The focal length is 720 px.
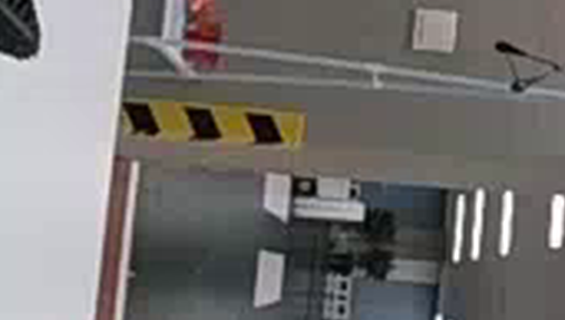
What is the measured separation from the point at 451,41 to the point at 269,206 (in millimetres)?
4991

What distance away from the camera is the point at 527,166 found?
2238 mm

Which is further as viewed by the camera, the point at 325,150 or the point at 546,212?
the point at 546,212

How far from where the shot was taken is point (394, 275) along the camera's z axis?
11.847m

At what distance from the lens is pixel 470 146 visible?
207.3 centimetres

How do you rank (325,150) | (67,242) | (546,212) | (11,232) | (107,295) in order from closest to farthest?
(11,232)
(67,242)
(325,150)
(107,295)
(546,212)

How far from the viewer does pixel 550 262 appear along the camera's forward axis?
249.26 inches

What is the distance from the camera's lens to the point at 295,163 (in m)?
2.608

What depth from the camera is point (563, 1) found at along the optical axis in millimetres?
2112

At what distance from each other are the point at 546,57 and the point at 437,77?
46.4cm

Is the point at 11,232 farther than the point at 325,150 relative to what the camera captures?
No

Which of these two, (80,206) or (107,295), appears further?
(107,295)

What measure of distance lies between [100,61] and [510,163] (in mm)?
1793

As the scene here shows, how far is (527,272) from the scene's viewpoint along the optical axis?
727.6cm

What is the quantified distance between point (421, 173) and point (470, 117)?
1.474ft

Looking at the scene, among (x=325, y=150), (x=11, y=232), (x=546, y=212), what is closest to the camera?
(x=11, y=232)

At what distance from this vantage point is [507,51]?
2034 millimetres

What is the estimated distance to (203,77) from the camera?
2.072 metres

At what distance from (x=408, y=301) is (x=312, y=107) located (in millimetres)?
10106

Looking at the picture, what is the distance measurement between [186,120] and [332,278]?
9989mm

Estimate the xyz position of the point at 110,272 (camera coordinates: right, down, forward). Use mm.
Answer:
(-688, 457, 2893)

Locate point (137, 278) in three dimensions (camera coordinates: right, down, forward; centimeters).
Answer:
(-66.0, 54.8, 327.5)

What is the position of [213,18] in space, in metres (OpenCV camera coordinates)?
(-0.191, -0.395, 2.076)
